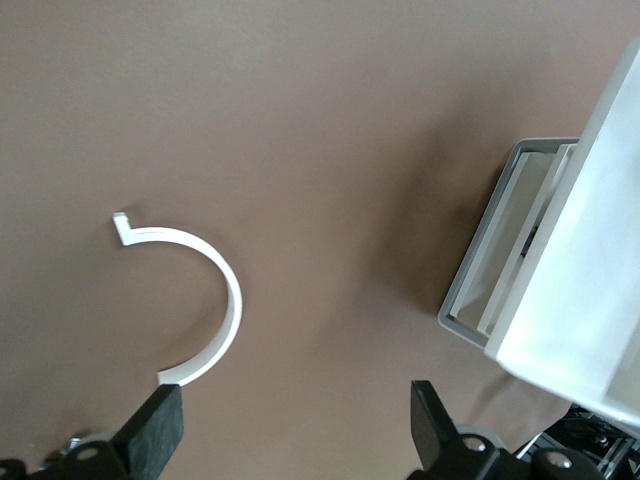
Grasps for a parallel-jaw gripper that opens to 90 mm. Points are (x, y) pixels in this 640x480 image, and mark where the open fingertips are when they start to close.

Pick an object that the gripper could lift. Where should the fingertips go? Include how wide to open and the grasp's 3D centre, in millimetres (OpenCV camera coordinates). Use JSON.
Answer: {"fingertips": [[214, 284], [245, 275]], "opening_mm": 33, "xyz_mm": [-95, 36, 397]}

